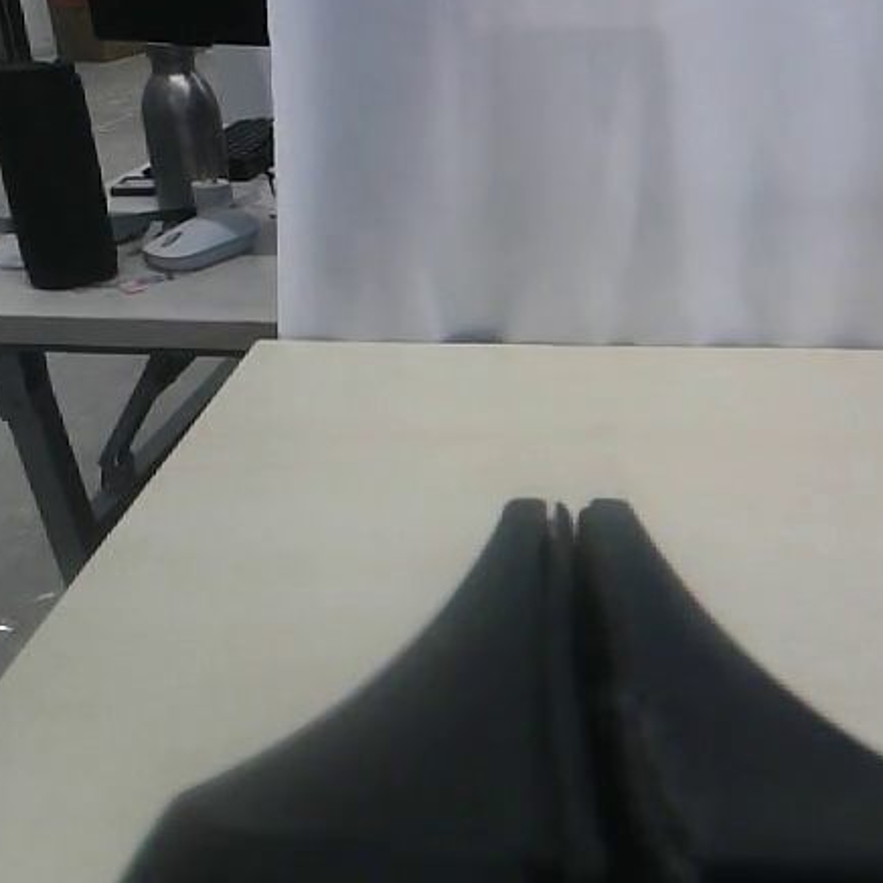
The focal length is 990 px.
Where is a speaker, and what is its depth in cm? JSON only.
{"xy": [39, 114], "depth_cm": 82.1}
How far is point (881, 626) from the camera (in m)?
0.446
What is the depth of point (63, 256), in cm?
87.1
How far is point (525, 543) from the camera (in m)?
0.101
